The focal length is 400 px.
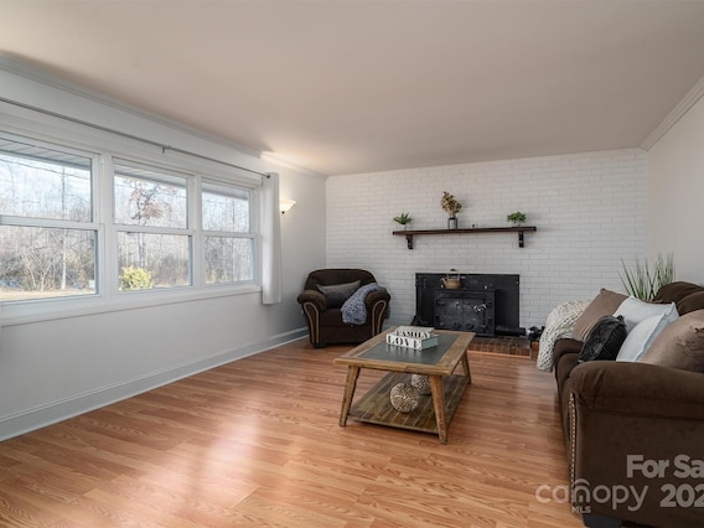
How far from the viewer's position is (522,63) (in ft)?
8.44

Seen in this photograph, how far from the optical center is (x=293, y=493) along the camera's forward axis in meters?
1.93

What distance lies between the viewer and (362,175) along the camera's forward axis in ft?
19.9

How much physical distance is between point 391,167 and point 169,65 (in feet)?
11.6

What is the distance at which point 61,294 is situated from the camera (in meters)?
2.99

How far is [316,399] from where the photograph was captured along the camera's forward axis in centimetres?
318

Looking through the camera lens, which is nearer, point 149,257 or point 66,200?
point 66,200

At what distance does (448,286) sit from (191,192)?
3397 millimetres

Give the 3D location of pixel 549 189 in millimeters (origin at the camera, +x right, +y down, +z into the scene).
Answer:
(2545, -964, 5060)

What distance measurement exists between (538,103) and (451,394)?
8.16 feet

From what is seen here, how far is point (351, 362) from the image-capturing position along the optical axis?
2627 millimetres

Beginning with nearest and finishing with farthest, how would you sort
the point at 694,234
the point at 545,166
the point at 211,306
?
1. the point at 694,234
2. the point at 211,306
3. the point at 545,166

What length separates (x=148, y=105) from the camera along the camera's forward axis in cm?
330

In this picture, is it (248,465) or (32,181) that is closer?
(248,465)

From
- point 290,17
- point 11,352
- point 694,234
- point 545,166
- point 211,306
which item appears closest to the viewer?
point 290,17

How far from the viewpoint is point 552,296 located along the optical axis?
508 centimetres

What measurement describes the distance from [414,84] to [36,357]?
10.7ft

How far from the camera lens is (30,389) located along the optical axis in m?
2.69

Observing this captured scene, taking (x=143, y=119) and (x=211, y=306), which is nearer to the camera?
(x=143, y=119)

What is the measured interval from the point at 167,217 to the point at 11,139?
134 cm

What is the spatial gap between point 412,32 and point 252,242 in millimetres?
3319

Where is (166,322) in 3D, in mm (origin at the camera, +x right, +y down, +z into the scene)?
(-1696, 540, 3669)

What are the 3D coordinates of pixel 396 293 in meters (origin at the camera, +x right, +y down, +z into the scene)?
(0.66, 0.44, 5.93)
